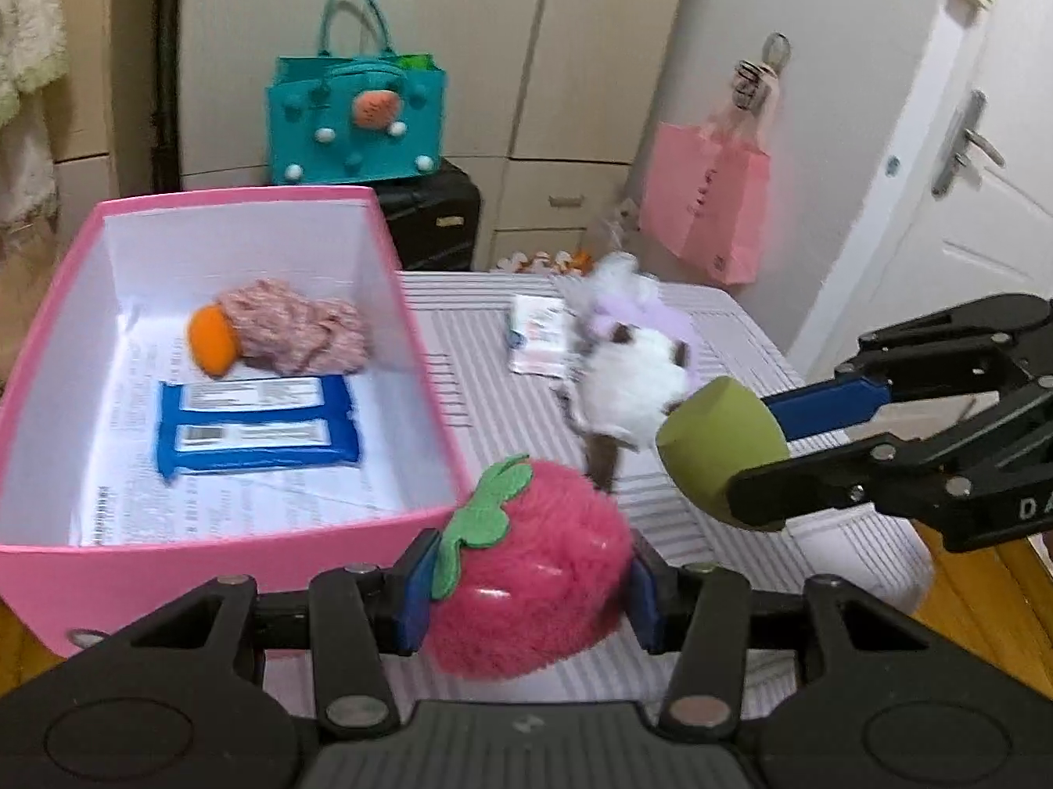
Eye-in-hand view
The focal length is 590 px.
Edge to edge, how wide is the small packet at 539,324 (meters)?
about 0.055m
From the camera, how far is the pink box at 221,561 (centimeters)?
about 17.5cm
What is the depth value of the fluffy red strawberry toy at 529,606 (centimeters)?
about 13.0cm
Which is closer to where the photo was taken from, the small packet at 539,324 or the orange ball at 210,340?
the orange ball
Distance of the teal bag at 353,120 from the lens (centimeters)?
about 82.4cm
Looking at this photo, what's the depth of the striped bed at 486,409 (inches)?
about 16.0in
